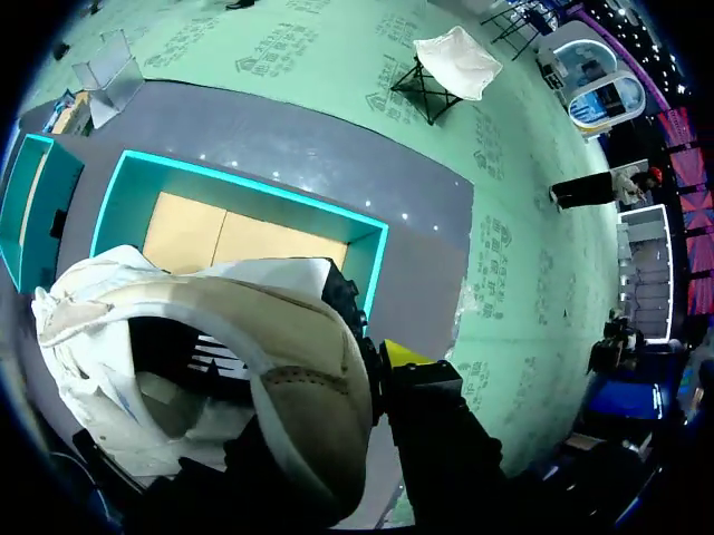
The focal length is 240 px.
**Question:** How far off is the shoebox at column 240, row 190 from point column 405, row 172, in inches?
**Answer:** 50.7 in.

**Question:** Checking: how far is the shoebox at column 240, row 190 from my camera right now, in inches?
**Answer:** 9.2 in.

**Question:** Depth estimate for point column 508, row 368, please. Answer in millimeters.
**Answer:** 1613 mm.

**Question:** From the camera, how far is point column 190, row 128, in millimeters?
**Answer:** 941 mm.

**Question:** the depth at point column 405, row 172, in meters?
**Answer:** 1.374 m.

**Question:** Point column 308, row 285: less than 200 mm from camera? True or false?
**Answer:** True.

